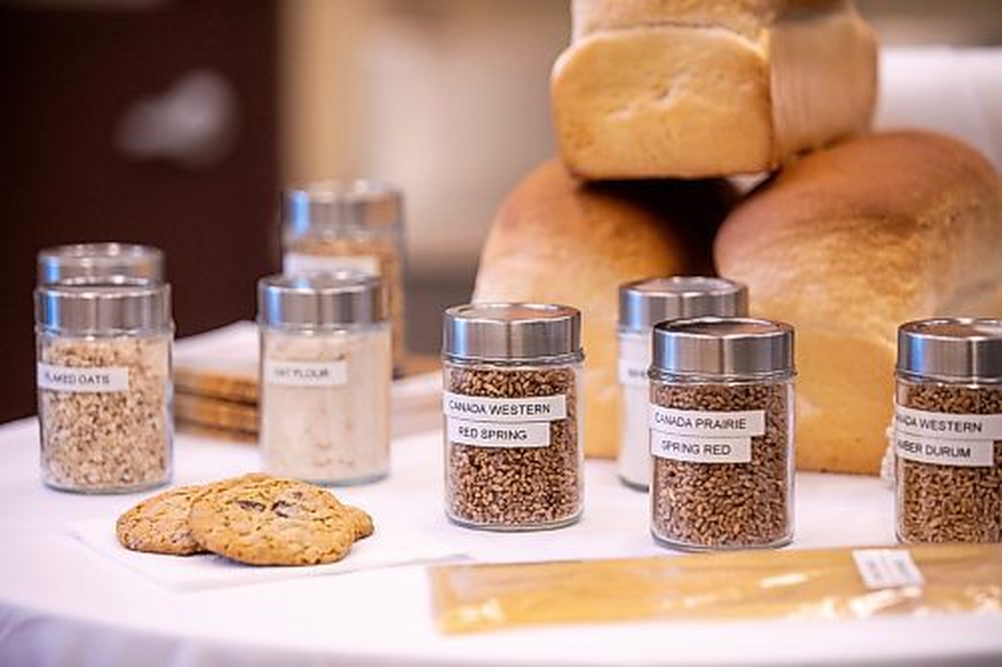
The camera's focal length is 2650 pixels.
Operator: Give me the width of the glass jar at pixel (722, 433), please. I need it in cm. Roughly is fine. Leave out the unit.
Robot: 6
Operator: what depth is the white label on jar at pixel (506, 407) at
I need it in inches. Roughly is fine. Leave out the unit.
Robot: 48
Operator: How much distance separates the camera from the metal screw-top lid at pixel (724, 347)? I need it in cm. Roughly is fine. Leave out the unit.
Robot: 117
